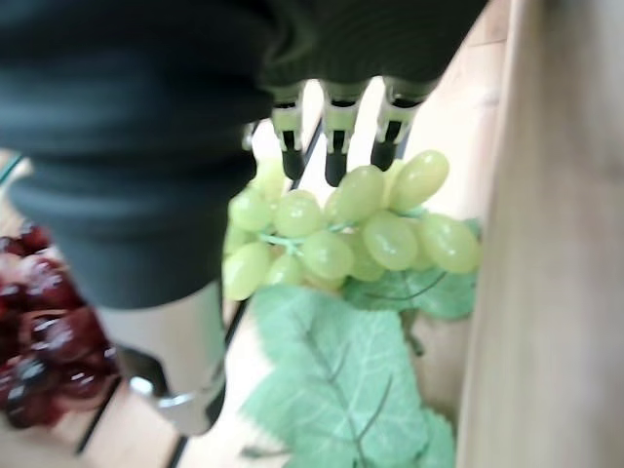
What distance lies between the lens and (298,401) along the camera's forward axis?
182 mm

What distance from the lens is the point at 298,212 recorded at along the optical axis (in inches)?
7.15

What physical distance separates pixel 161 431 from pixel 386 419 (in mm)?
148

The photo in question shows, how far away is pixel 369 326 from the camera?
0.188 meters

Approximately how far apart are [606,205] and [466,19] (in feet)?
0.566

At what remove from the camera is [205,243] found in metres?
0.063

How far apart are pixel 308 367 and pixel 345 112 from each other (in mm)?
142

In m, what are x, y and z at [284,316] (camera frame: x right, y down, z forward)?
(-0.009, 0.042, 0.193)

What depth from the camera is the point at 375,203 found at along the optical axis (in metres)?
0.175

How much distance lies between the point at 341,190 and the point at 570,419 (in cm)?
15.2

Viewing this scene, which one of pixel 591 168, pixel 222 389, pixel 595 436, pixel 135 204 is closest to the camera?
pixel 135 204

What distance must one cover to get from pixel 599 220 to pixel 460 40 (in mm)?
159

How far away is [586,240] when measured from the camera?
172 millimetres

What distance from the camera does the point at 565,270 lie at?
16.9cm

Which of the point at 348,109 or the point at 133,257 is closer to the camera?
the point at 133,257

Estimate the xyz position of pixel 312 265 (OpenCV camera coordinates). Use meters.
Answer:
(0.008, 0.010, 0.179)

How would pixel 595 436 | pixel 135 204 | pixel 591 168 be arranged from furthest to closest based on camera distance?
pixel 591 168 → pixel 595 436 → pixel 135 204

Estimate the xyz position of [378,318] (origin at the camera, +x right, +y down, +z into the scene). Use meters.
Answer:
(0.049, 0.043, 0.189)

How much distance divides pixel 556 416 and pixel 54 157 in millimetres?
203

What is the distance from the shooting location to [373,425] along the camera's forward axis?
0.167m

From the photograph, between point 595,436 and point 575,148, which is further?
point 575,148

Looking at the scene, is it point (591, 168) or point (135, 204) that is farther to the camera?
point (591, 168)

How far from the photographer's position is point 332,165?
17.1cm
